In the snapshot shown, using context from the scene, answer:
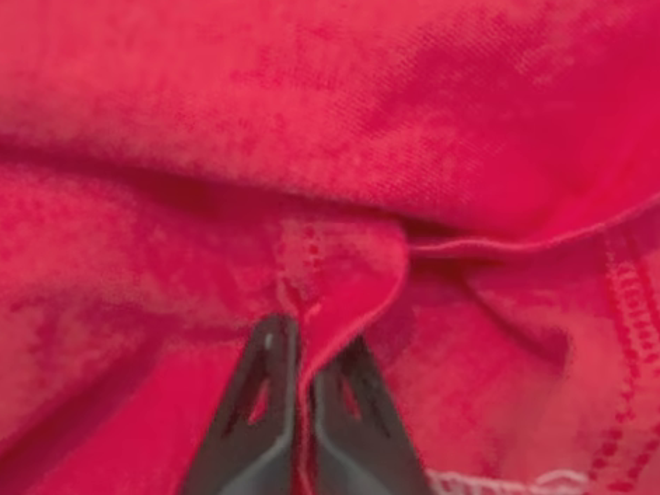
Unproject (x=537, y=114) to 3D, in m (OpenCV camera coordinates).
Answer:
(0.027, -0.017, 0.092)

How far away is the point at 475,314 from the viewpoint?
4.02 inches

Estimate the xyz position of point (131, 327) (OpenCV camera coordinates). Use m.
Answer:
(-0.028, 0.011, 0.096)

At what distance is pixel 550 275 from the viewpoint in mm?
100

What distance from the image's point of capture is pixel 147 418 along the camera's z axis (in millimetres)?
100

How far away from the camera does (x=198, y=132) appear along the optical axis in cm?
8.7

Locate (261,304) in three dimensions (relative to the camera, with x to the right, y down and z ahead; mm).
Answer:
(-10, 8, 98)

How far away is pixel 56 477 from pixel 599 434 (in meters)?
0.078

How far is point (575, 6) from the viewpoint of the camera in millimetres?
93

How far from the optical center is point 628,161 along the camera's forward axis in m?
0.097

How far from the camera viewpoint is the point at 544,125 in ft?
0.303

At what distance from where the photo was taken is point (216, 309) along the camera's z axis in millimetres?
96

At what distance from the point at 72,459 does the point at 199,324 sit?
2.9cm

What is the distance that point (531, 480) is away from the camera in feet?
0.310

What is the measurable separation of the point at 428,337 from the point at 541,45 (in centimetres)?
4.2
